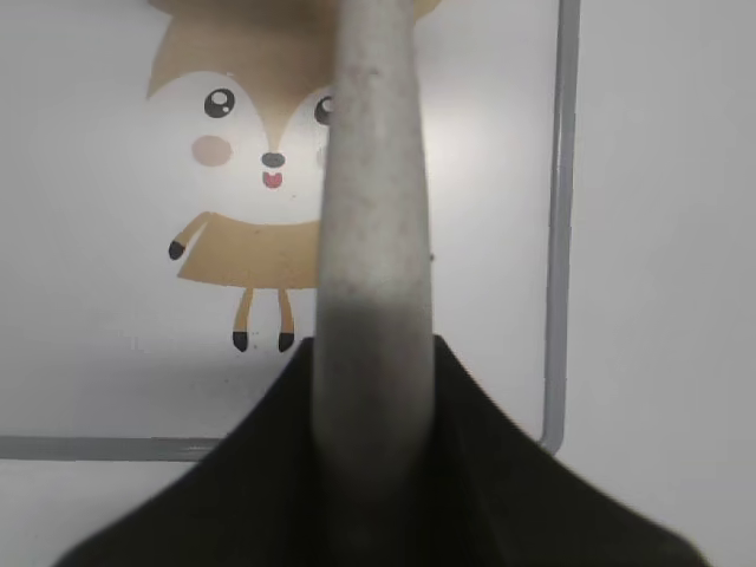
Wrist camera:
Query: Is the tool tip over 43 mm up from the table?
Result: Yes
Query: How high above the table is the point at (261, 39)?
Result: 0 mm
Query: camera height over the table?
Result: 212 mm
